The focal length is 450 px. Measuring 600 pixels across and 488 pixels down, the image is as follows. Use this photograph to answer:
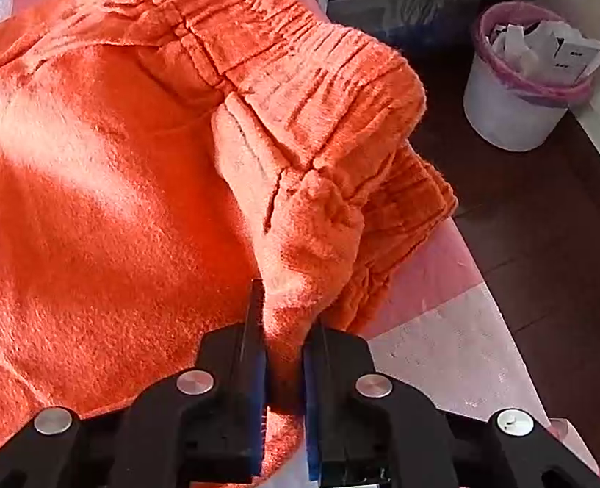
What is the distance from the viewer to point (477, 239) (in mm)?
795

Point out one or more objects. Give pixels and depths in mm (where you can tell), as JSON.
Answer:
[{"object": "elastic waistband", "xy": [282, 51]}, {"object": "orange pants", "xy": [25, 213], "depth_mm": 141}]

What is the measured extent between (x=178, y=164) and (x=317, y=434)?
0.10 meters

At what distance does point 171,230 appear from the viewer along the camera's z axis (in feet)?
0.44

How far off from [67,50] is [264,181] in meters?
0.11

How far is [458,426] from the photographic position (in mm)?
75

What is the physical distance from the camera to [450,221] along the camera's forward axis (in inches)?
6.13

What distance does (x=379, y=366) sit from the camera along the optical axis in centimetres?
13.7

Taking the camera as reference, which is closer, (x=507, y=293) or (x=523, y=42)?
(x=523, y=42)

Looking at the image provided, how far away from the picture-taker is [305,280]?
9.8 cm

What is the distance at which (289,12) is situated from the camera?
140mm

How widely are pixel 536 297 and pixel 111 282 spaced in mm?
793

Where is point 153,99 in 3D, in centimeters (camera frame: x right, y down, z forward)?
(-5.1, -4.9, 14.5)

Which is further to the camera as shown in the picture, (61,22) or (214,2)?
(61,22)

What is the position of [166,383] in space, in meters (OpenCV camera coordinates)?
(-0.024, 0.026, 0.077)

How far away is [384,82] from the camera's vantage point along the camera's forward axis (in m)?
0.10

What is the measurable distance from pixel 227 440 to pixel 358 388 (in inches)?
0.98

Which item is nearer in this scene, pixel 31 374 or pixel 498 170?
pixel 31 374
